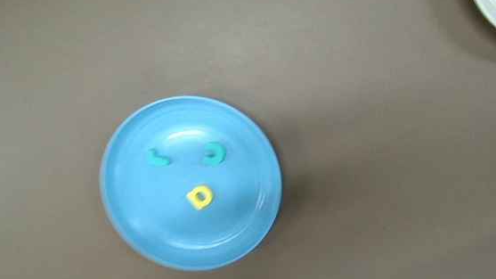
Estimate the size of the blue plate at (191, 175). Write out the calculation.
Actual size ≈ 19.8 cm
Edges: (101, 183), (280, 183)
Size in the image = 280 - 101 = 179 px
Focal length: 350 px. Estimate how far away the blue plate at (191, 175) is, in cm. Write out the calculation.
Depth = focal length × actual size / size in the image = 350 × 19.8 / 179 = 38.7 cm
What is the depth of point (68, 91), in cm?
38.1
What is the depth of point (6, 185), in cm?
41.1
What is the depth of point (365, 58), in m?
0.36
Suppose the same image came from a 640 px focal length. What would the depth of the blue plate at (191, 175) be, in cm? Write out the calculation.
Depth = focal length × actual size / size in the image = 640 × 19.8 / 179 = 70.8 cm
